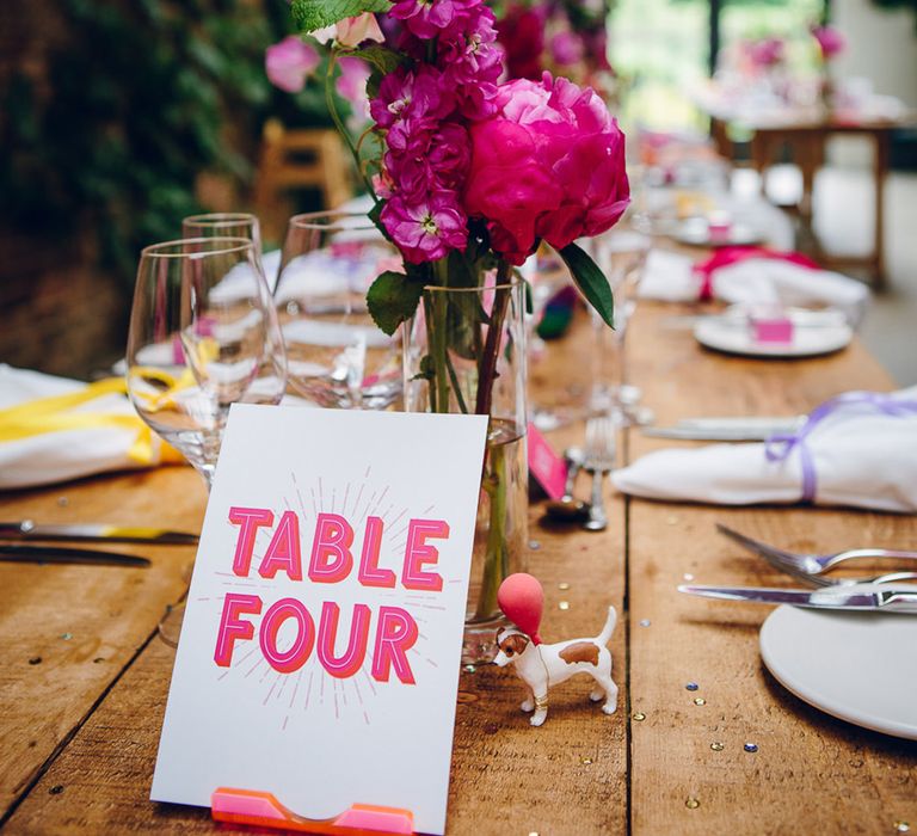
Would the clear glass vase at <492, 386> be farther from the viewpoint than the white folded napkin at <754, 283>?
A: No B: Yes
A
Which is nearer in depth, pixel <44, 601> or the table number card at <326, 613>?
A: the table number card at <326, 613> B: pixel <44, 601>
A
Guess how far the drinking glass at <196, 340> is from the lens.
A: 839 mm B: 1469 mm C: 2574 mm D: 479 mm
A
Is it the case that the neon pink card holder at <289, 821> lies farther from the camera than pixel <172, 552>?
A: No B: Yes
A
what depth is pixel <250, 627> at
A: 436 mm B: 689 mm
B
